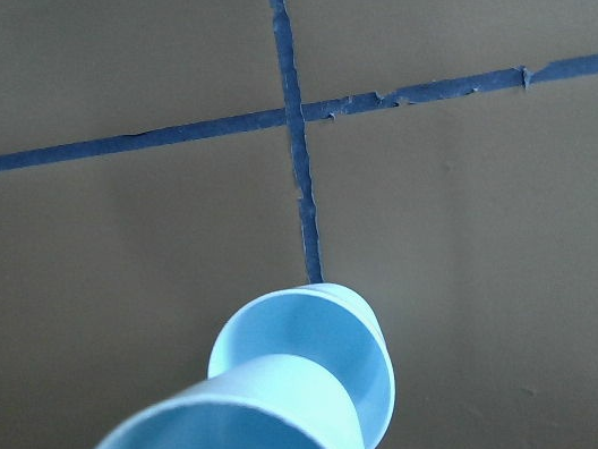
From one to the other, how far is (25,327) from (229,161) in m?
0.168

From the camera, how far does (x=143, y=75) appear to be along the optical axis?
312 mm

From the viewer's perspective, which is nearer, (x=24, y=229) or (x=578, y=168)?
(x=578, y=168)

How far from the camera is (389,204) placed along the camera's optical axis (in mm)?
286

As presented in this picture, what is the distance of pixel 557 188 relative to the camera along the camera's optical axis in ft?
0.878

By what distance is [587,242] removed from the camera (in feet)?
0.873

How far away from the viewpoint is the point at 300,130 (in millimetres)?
295

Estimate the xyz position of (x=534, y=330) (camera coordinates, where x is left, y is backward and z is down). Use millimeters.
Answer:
(-124, -274, 56)

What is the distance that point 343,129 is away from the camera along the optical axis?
289mm

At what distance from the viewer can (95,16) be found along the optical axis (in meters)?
0.317

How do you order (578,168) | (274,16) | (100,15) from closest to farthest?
1. (578,168)
2. (274,16)
3. (100,15)

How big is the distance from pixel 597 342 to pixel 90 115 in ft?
1.029

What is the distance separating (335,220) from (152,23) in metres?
0.159

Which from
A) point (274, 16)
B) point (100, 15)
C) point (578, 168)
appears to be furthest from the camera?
point (100, 15)

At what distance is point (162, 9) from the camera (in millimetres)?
307

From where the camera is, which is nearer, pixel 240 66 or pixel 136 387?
pixel 240 66

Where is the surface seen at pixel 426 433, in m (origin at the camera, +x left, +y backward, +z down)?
(-0.070, -0.289, 0.114)

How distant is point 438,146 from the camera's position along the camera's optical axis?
0.279 meters

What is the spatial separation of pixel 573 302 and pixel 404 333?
8.9cm

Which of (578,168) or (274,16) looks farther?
(274,16)

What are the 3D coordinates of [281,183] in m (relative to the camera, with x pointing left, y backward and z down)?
(0.010, -0.298, -0.024)

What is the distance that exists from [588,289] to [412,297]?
0.090 meters

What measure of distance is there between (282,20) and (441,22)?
0.288 feet
